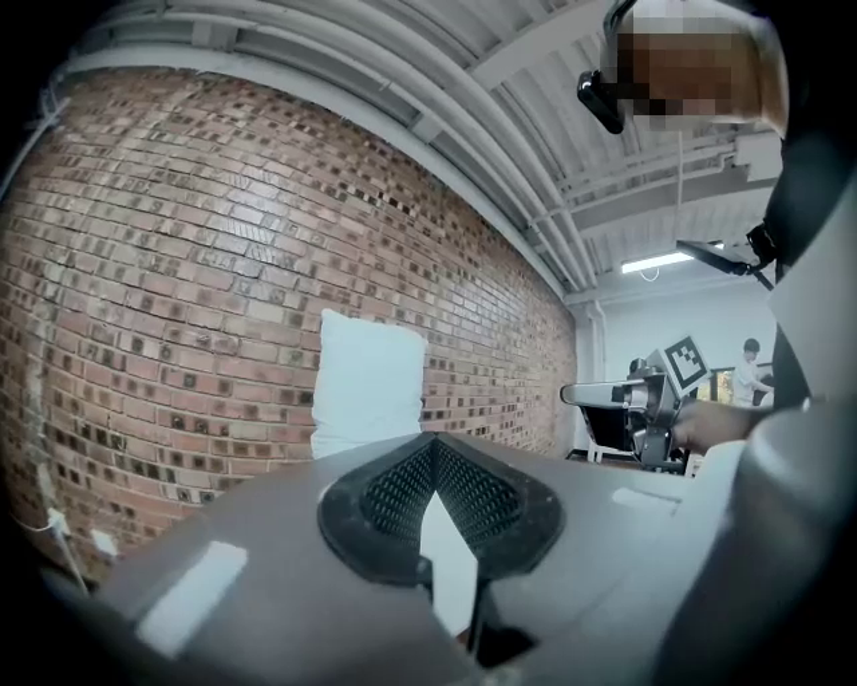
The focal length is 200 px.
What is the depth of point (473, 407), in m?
1.09
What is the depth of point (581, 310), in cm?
301.1
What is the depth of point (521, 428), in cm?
147.7
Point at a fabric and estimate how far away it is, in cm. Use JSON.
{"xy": [367, 398], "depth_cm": 48.9}
